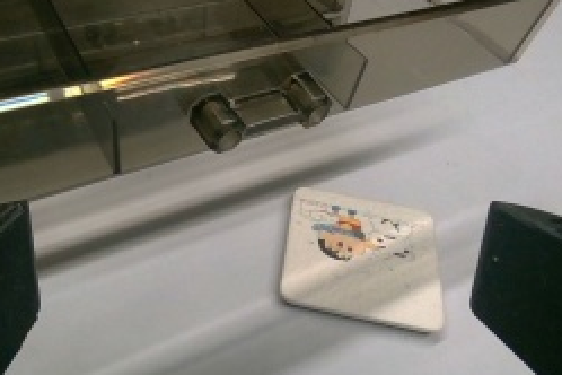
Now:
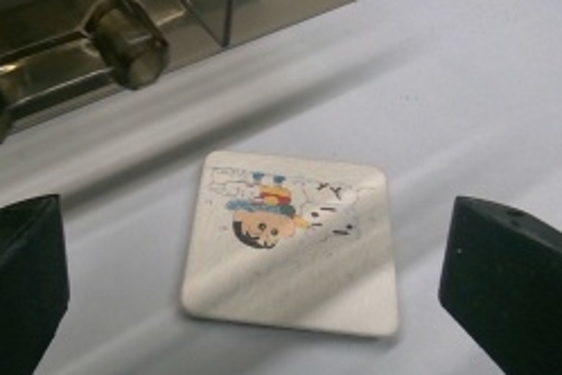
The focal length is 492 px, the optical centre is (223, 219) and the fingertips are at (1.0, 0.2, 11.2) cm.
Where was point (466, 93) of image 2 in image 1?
[494, 165]
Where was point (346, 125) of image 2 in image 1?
[401, 179]
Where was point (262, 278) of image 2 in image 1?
[341, 281]
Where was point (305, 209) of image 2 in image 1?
[373, 236]
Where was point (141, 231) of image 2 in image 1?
[246, 239]
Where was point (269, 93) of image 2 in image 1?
[340, 149]
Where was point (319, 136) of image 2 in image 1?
[379, 185]
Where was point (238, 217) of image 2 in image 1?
[321, 236]
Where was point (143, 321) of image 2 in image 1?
[250, 303]
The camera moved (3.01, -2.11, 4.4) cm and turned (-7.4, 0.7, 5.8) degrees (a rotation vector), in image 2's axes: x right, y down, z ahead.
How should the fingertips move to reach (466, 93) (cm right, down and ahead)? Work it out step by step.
In image 1: (494, 165)
Lens distortion: small
With the camera's turn undone = (494, 165) rotated by (7.4, -0.7, -5.8) degrees = (483, 72)
Parallax in y = 72 - 93 = -21 px
Pixels from centre = 72 - 219 = -147 px
Depth = (focal length * move down - pixels from centre * move ahead) / parallax = (492 * (-2.11) - (-147) * 4.4) / (-21) = (-1038.12 - (-646.8)) / (-21) = -391.32 / (-21) = 18.6 cm
Right of the camera = (x - centre x) * depth / focal length = (466 - 223) * 18.6 / 492 = 9.2 cm
Down from the camera = (y - centre y) * depth / focal length = (93 - 219) * 18.6 / 492 = -4.8 cm
From the fingertips = (right, down, depth) - fingertips = (9.2, -4.8, 18.6) - (1.0, 0.2, 11.2) = (8.2, -5.0, 7.4) cm
Is that point where the fingertips would close? no
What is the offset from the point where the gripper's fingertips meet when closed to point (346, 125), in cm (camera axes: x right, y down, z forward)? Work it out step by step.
In image 1: (401, 179)
Lens distortion: small
With the camera's turn undone = (401, 179) rotated by (7.4, -0.7, -5.8) degrees = (390, 96)
Parallax in x = 390 - 346 = 44 px
Pixels from centre = 390 - 223 = 167 px
Depth = (focal length * move right - pixels from centre * move ahead) / parallax = (492 * 3.01 - 167 * 4.4) / 44 = (1480.92 - 734.8) / 44 = 746.12 / 44 = 17.0 cm
Right of the camera = (x - centre x) * depth / focal length = (346 - 223) * 17.0 / 492 = 4.2 cm
Down from the camera = (y - centre y) * depth / focal length = (125 - 219) * 17.0 / 492 = -3.2 cm
From the fingertips = (right, down, depth) - fingertips = (4.2, -3.2, 17.0) - (1.0, 0.2, 11.2) = (3.2, -3.4, 5.8) cm
Is that point where the fingertips would close? no
